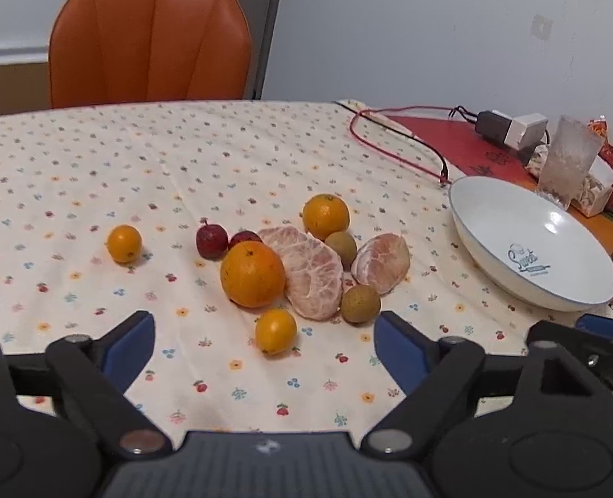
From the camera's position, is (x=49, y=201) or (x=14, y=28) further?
(x=14, y=28)

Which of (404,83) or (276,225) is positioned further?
(404,83)

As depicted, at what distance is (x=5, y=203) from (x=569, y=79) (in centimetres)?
107.2

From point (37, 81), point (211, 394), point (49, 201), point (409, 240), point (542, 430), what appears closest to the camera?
point (542, 430)

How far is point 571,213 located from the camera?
56.4 cm

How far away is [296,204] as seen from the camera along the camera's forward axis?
0.394m

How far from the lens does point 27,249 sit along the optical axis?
0.859 ft

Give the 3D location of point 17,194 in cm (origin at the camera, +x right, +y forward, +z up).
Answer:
(-25.2, 30.7, 4.4)

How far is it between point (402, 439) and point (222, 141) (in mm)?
446

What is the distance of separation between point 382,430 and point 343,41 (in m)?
1.631

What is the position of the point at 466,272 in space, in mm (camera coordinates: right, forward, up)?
(146, 368, -23)

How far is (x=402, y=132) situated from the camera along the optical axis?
61.8cm

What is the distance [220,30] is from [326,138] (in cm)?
56.8

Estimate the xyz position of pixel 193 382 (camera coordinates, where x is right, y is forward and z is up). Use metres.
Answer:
(-0.061, 0.222, -0.075)

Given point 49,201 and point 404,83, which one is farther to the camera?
point 404,83

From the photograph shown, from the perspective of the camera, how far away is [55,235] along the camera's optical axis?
28.1 centimetres

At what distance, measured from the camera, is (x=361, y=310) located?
0.279 meters

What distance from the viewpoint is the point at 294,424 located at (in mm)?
216

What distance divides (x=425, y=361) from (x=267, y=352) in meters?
0.151

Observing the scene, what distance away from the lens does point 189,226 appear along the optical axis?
330 millimetres

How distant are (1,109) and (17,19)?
0.398 meters

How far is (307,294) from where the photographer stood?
0.933ft

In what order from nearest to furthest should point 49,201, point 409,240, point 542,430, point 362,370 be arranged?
point 542,430 < point 362,370 < point 49,201 < point 409,240
